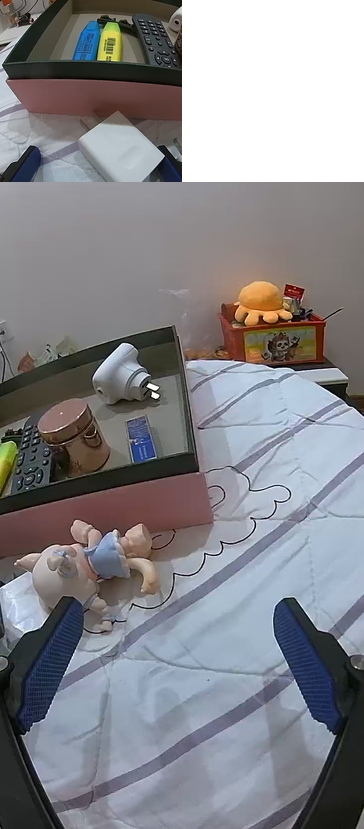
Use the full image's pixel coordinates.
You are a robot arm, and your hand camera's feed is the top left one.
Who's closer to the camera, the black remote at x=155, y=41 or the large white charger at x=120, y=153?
large white charger

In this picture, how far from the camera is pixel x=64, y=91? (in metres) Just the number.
0.100

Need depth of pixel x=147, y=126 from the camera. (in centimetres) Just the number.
11.5

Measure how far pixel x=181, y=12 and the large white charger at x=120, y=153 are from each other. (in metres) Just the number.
0.242

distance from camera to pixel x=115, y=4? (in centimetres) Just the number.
24.4

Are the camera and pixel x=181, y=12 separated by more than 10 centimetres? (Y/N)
Y

